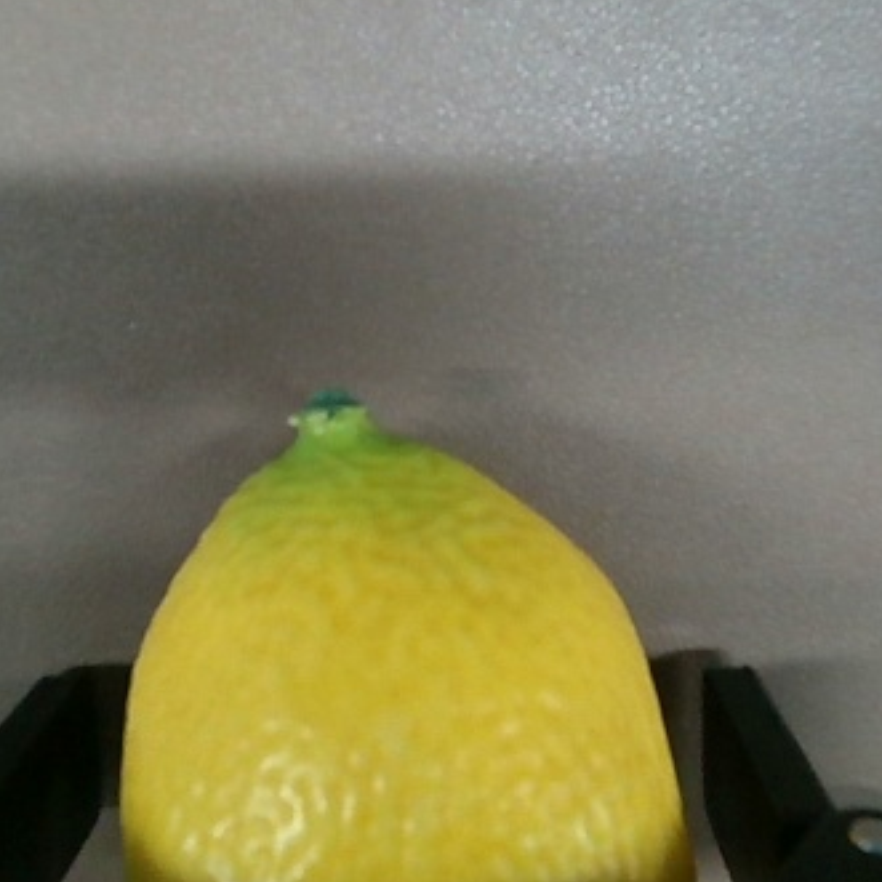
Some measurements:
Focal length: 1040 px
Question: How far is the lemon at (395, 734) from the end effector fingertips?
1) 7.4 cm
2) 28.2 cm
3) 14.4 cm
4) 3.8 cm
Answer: 1

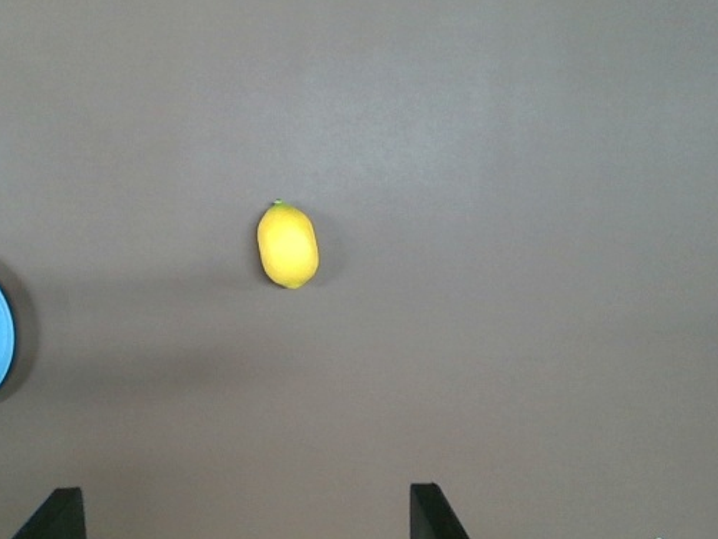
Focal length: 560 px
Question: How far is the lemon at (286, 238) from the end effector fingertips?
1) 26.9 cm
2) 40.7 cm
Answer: 2

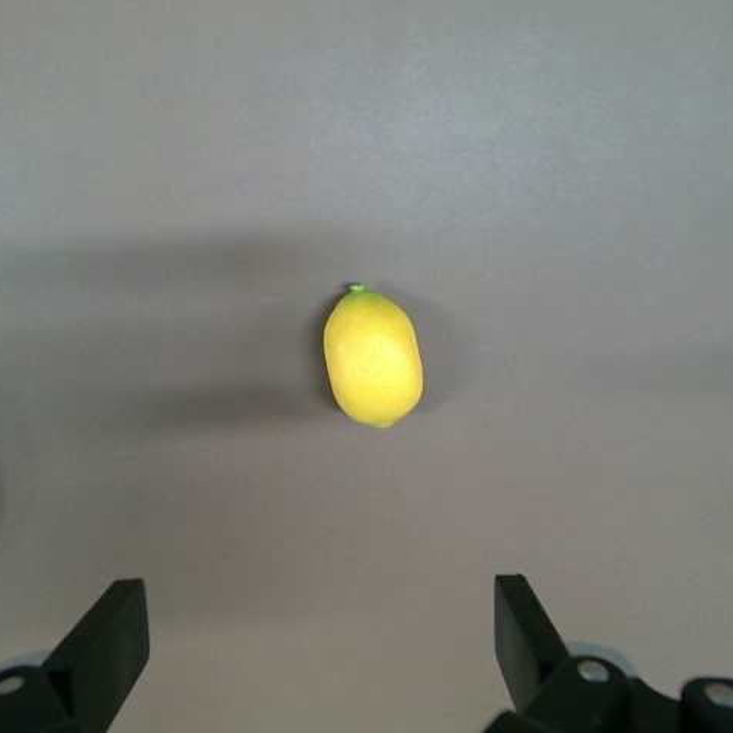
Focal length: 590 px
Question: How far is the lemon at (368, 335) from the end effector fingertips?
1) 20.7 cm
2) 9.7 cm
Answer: 1

